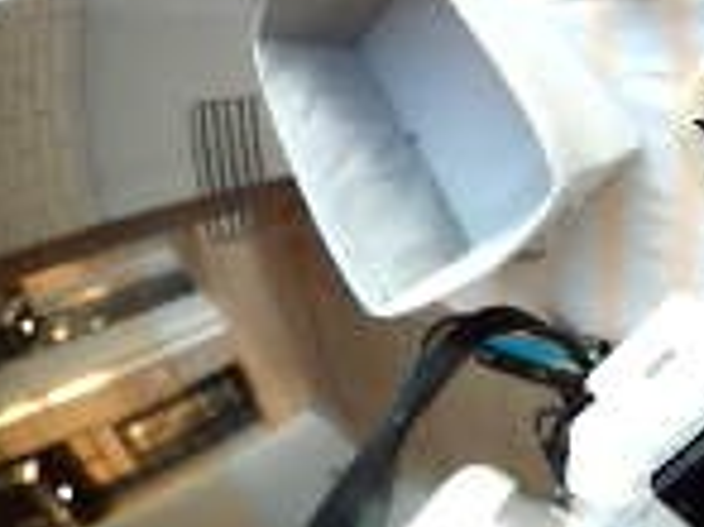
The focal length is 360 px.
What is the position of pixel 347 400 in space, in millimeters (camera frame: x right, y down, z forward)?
(-91, 1182, 3276)

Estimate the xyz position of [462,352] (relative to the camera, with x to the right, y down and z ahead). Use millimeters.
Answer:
(85, 75, 294)

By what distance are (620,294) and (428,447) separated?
2.548m

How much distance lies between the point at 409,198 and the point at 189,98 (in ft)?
4.019

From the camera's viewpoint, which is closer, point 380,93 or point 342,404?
point 380,93

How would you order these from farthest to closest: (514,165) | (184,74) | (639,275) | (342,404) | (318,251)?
(342,404) > (318,251) > (184,74) > (514,165) > (639,275)

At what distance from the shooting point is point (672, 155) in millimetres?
195

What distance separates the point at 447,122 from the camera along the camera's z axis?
362mm

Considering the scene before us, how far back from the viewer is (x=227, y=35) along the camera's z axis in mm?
1274

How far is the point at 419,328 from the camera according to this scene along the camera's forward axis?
195.4 centimetres

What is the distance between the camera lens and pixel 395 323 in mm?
2133

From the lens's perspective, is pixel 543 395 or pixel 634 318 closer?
pixel 634 318

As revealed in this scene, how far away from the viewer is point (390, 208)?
37.2 cm

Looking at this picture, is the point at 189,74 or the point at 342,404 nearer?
the point at 189,74

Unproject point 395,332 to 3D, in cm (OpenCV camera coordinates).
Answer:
(23.5, 40.6, 217.7)

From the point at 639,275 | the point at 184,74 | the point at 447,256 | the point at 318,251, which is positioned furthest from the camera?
the point at 318,251

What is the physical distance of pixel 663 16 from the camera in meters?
0.157

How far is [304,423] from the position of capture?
4.143 metres

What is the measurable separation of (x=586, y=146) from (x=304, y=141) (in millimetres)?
281

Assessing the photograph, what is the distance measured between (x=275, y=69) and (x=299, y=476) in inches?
156.60

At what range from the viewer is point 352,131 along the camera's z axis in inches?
15.37

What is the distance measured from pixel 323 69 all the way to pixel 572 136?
0.336m

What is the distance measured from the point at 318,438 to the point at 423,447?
1.710m
